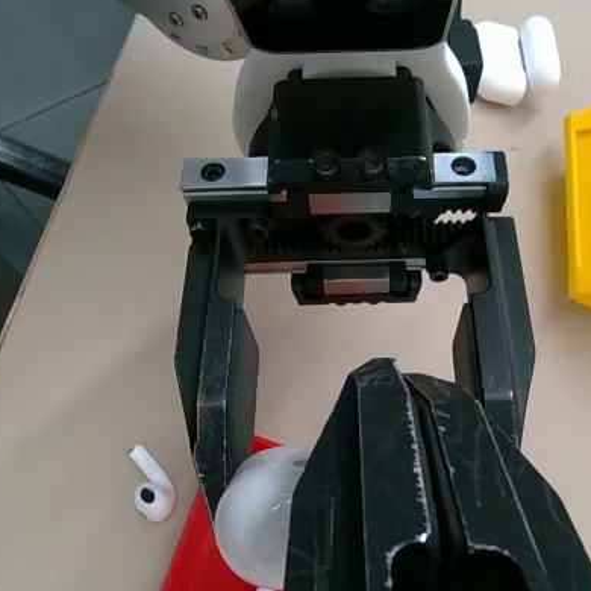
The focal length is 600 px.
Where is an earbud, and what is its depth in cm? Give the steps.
Pixel: (155, 496)
Edge pixels: (149, 453), (158, 521)
Apparent span = sqrt((158 - 149)^2 + (521 - 453)^2) = 69 px
True span: about 2.7 cm
Distance from the camera = focal length * true span / apparent span = 600 * 2.7 / 69 = 23.5 cm
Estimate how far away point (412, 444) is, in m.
0.07
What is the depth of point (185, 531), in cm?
23.3
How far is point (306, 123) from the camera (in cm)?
12.4
